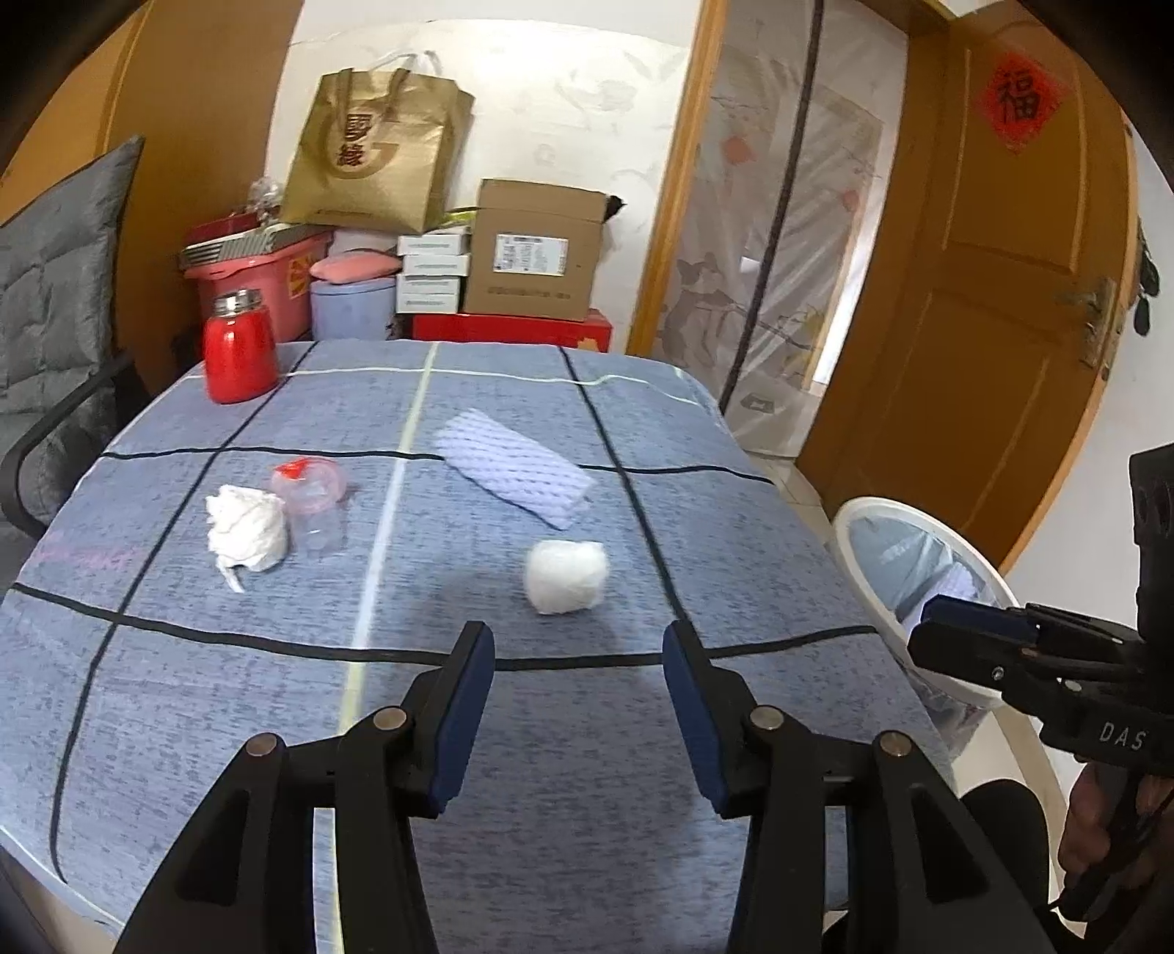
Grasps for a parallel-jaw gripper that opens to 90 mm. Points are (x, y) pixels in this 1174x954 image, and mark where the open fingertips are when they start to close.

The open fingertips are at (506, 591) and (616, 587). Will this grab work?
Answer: Yes

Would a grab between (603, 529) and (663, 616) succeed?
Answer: No

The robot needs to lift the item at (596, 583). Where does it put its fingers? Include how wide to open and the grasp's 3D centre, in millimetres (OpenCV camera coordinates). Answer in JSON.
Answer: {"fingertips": [[504, 575], [619, 596]], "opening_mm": 56, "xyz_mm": [-10, 35, 216]}

